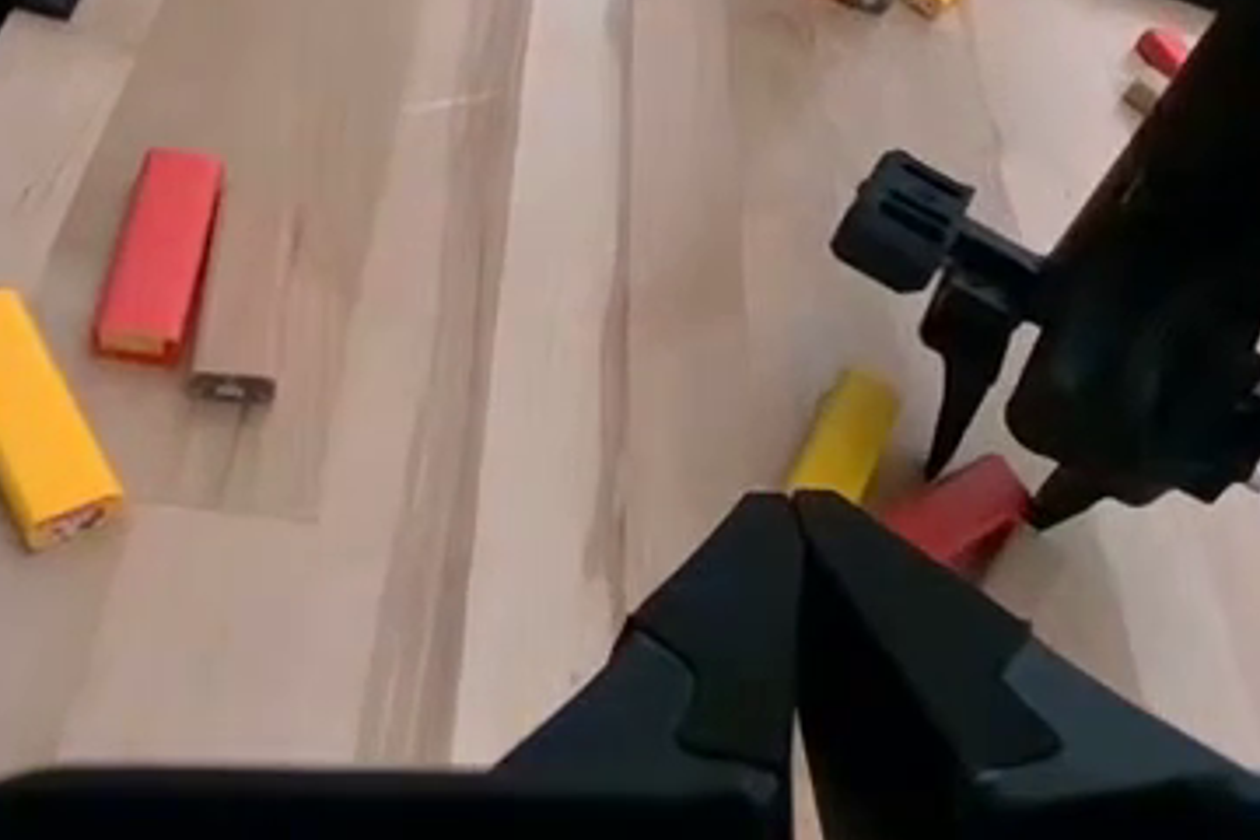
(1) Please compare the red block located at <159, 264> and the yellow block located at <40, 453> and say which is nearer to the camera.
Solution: The yellow block.
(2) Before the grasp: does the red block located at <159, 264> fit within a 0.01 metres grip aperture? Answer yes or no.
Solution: No.
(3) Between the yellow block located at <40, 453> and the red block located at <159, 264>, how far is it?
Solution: 0.071 metres.
